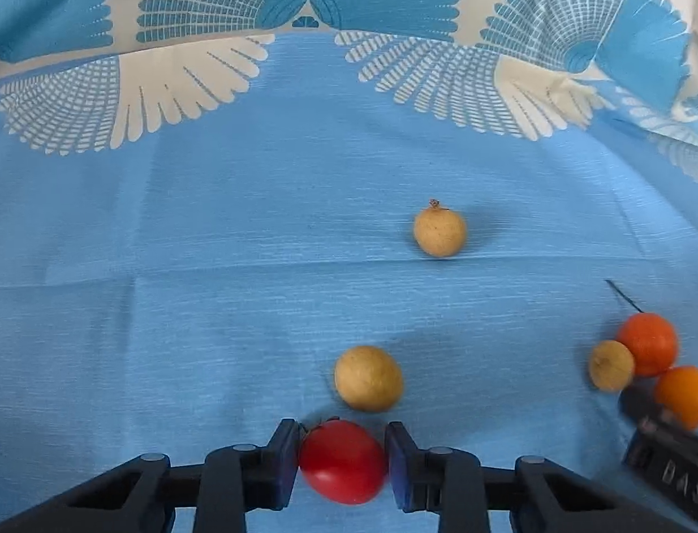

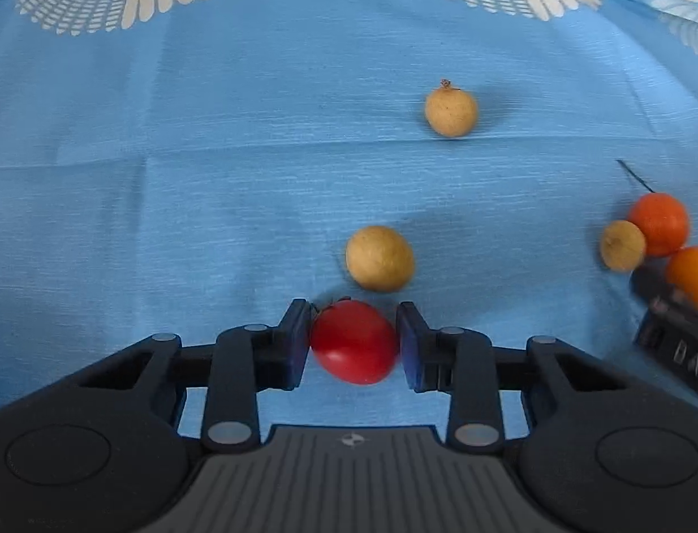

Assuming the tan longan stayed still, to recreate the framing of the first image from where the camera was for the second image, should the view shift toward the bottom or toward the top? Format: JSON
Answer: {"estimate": "toward the top"}
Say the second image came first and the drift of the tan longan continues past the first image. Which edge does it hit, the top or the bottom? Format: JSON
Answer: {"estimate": "the bottom"}
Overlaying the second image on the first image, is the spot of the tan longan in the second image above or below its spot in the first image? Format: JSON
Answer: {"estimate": "above"}
